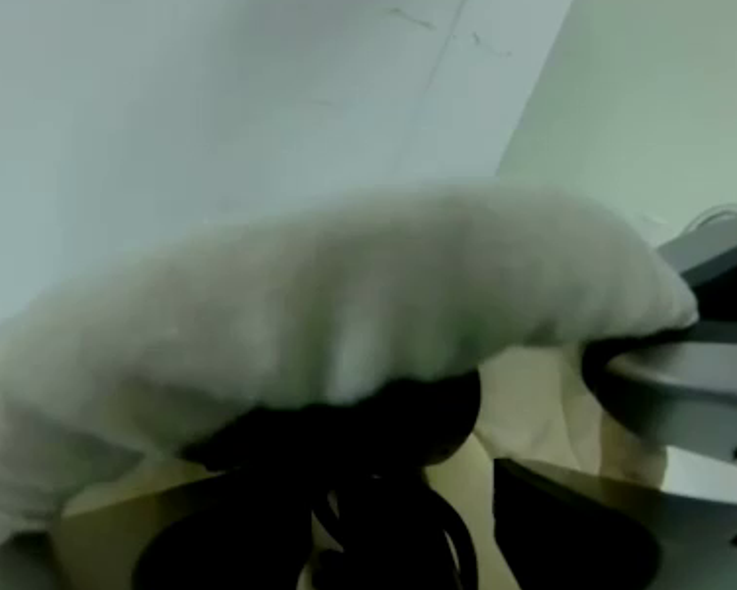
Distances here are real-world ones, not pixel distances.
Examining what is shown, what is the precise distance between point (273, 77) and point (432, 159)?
0.542 feet

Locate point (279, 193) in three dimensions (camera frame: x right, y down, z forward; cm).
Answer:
(-8.9, -10.1, 28.6)

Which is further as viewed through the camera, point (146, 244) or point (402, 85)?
point (146, 244)

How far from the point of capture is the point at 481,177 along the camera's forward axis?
0.932 ft

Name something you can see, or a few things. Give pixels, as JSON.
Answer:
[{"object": "bag", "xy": [328, 318]}, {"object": "looped black cord", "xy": [459, 547]}]

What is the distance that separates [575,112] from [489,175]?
0.922 ft

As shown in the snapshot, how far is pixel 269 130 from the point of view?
0.840ft

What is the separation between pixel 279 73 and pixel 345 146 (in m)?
0.09

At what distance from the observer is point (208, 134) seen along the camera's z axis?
25.4cm

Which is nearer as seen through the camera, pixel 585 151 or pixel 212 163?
pixel 212 163

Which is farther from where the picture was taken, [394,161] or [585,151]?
[585,151]

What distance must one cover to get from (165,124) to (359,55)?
0.19 metres

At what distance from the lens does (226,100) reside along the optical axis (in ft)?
0.79

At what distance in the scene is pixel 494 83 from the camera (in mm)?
235

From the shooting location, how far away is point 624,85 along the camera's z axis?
1.103 ft

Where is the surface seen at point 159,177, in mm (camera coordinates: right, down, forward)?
(-215, -122, 269)

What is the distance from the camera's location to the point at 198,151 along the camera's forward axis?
261 millimetres

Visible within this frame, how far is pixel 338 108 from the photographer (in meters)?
0.25
